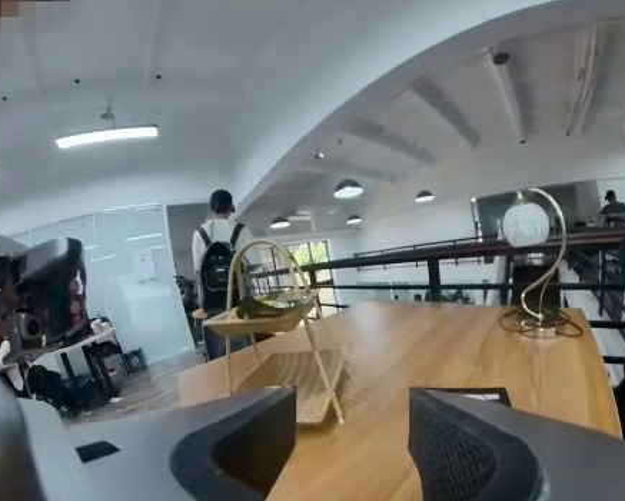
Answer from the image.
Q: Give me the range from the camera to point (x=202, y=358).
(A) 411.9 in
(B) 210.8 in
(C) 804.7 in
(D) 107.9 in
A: D
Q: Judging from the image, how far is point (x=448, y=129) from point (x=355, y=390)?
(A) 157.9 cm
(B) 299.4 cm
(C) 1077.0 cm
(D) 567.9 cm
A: D
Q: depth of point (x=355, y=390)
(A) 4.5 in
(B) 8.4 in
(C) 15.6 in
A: C
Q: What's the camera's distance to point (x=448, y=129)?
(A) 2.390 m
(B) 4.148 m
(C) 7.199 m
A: B
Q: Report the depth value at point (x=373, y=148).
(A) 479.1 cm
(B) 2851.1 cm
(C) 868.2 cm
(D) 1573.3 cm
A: A
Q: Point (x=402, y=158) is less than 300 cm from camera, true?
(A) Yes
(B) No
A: B
